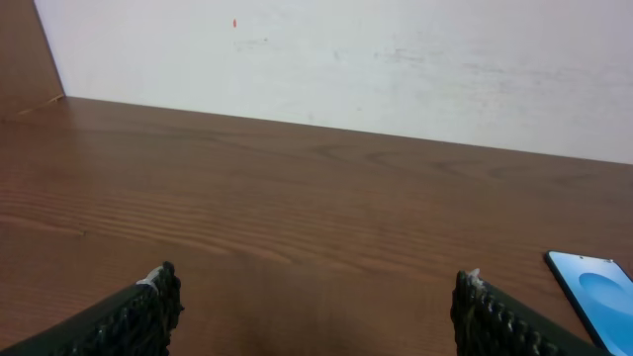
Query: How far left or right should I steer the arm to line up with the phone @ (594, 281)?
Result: 28.1 cm to the right
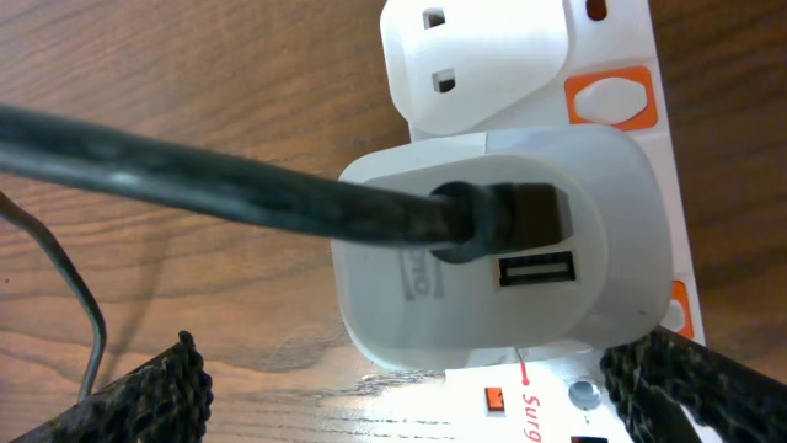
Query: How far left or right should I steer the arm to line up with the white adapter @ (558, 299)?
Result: 3.1 cm to the right
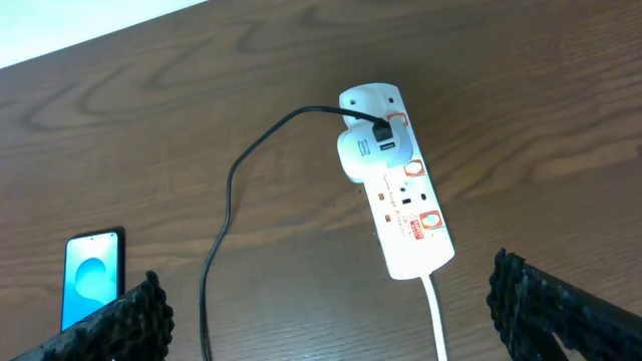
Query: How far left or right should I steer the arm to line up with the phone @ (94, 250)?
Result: 26.7 cm to the left
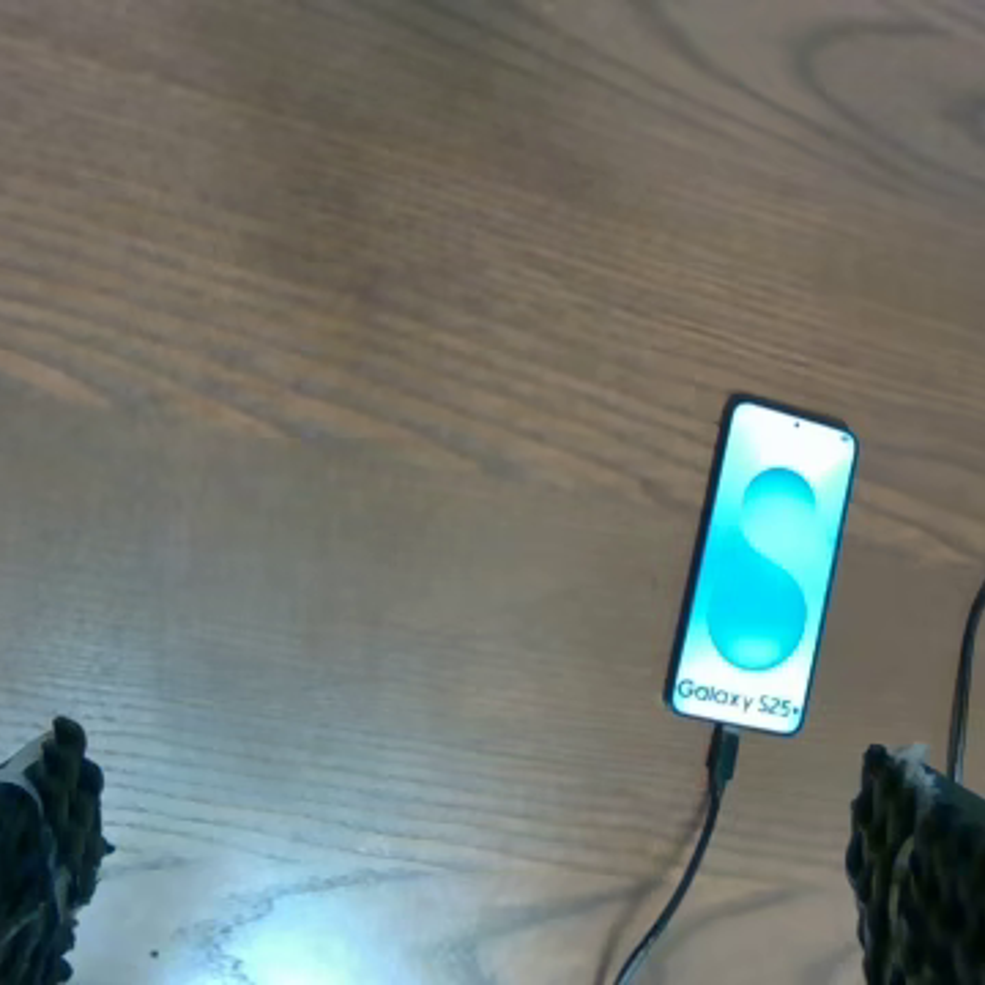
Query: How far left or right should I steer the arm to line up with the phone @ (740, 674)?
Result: 12.6 cm to the right
